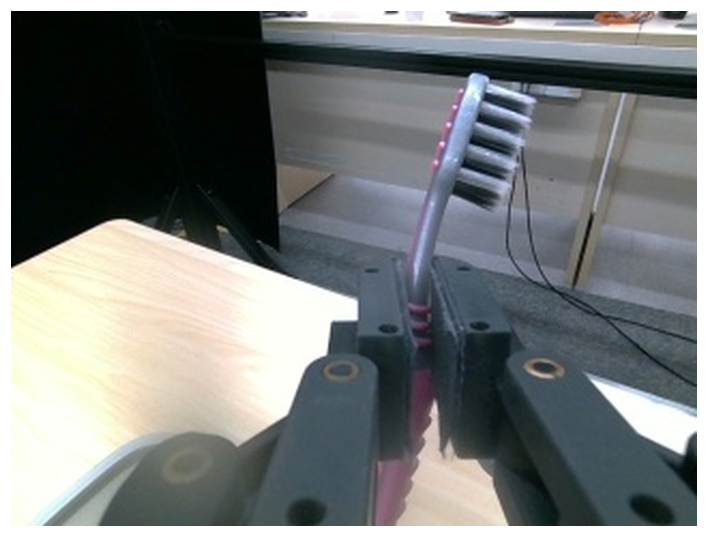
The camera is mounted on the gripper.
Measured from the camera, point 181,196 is 1.58 m away.
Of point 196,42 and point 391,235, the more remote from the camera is point 391,235.
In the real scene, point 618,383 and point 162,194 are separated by 1.47 m, point to point.
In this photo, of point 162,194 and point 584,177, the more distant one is point 162,194.
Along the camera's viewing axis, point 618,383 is 1.20 m out.
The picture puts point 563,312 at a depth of 1.43 m.
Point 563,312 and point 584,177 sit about 0.42 m from each other.
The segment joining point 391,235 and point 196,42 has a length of 0.95 m.
